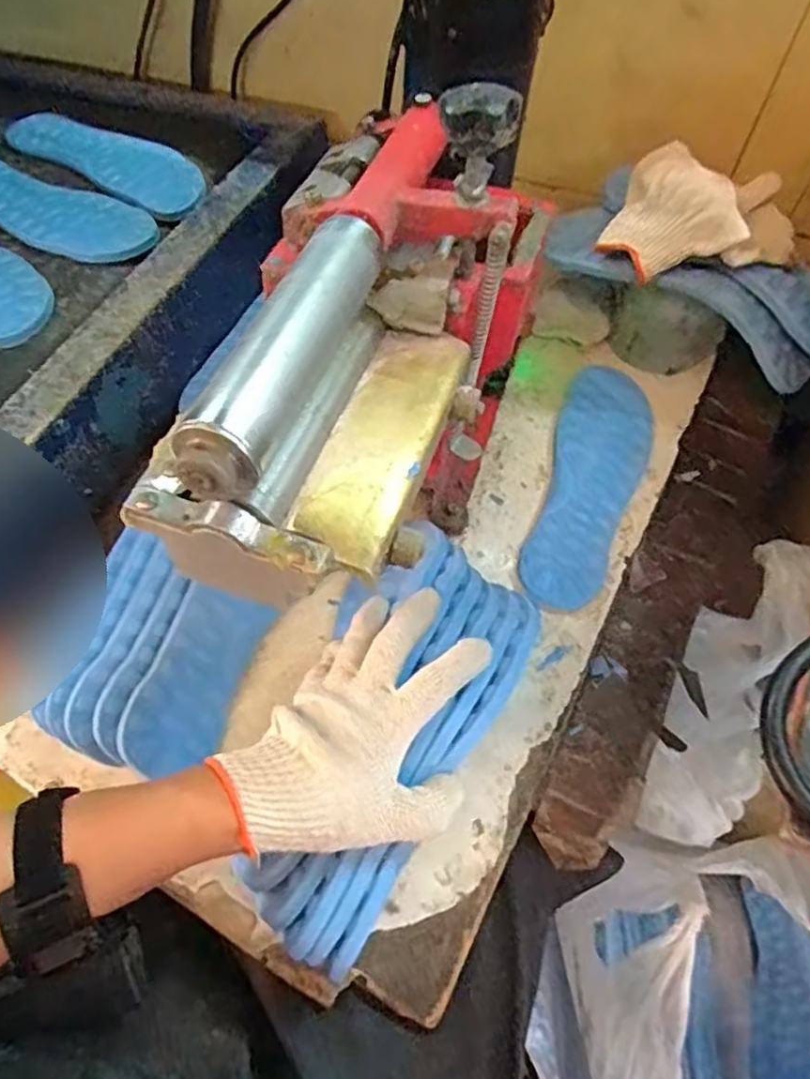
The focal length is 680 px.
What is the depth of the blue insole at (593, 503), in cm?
56.5
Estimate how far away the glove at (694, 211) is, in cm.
53.2
